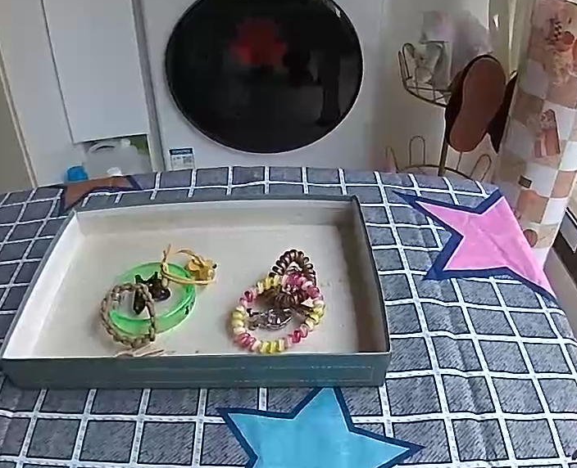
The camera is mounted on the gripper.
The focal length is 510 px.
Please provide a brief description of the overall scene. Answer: A shallow open box holding several bracelets and hair ties rests on a grey cloth patterned with a white grid and colourful stars. Behind it stands a white appliance with a round dark door, and a wire rack holding footwear is visible to the right.
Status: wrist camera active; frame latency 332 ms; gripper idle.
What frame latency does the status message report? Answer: The reported frame latency is 332 ms.
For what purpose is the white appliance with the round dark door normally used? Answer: It is normally used for washing laundry.
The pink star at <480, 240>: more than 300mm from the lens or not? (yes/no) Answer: yes
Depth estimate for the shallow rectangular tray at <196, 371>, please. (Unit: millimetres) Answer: The shallow rectangular tray at <196, 371> sits about 340mm away.
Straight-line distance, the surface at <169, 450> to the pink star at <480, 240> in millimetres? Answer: My estimate is 380mm.
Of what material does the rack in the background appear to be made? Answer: It appears to be made of metal wire.
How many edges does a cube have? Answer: Twelve edges
